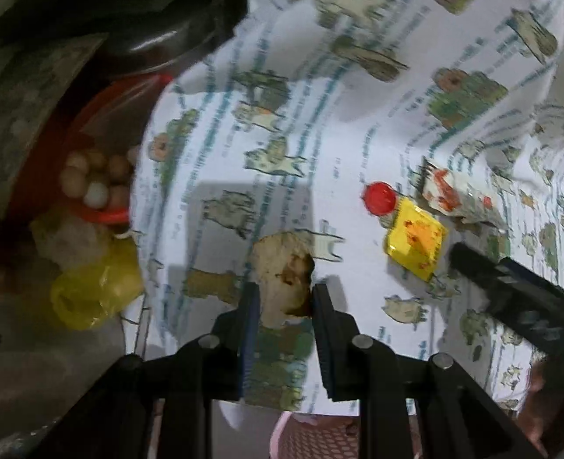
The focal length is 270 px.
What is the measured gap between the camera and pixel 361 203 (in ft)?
0.724

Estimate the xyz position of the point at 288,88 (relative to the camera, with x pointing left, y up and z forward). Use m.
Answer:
(-0.005, 0.111, 0.191)

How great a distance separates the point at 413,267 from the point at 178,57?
43.5 centimetres

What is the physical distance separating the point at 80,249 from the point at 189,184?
247 mm

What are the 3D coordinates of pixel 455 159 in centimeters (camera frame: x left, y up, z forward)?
(-19.3, 7.7, 24.7)

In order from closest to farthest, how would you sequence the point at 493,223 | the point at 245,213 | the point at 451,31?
the point at 451,31 → the point at 245,213 → the point at 493,223

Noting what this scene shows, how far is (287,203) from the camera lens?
21.3 cm

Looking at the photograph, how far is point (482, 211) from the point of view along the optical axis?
22.8 cm

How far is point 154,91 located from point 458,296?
0.421 metres

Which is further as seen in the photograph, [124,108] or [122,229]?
[122,229]

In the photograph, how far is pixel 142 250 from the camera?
0.233m

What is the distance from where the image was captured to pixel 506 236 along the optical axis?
0.774 ft

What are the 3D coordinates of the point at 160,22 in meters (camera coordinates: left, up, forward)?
(0.180, 0.302, 0.276)

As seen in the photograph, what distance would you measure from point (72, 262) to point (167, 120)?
246mm

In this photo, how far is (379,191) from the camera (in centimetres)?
21.9

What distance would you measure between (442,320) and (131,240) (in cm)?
42.1

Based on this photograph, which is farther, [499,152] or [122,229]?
[122,229]

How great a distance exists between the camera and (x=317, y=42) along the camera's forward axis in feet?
0.423

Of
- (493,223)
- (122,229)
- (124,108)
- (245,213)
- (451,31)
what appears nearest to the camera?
(451,31)

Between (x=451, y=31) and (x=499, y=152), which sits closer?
(x=451, y=31)

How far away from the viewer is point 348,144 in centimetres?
23.2

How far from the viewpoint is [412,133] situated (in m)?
0.221

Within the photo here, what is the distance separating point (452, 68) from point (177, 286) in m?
0.258
